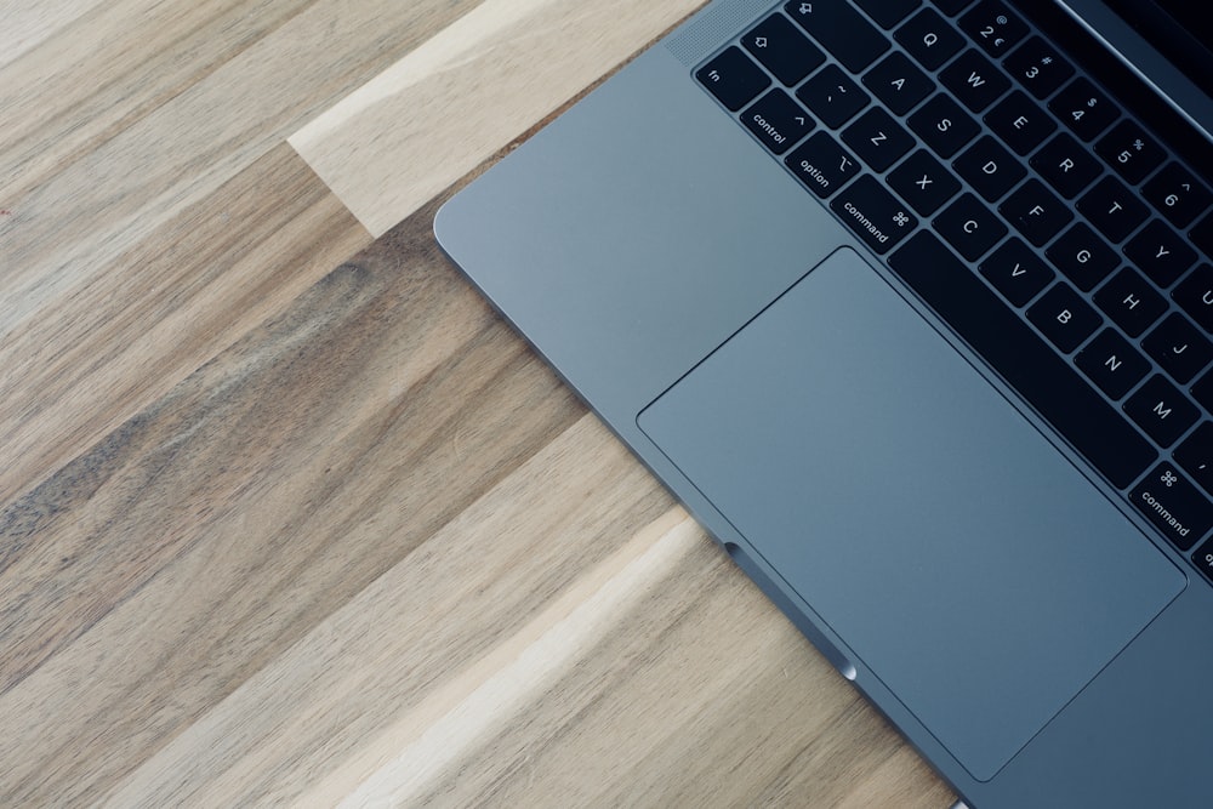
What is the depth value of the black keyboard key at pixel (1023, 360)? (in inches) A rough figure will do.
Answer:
about 19 in
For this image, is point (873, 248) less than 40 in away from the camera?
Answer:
yes
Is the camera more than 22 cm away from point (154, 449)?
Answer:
yes
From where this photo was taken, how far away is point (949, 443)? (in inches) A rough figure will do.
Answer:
about 19 in
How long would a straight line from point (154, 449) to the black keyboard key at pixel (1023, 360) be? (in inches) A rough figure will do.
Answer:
about 10 in
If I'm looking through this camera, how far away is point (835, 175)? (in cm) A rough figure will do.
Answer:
about 49 cm
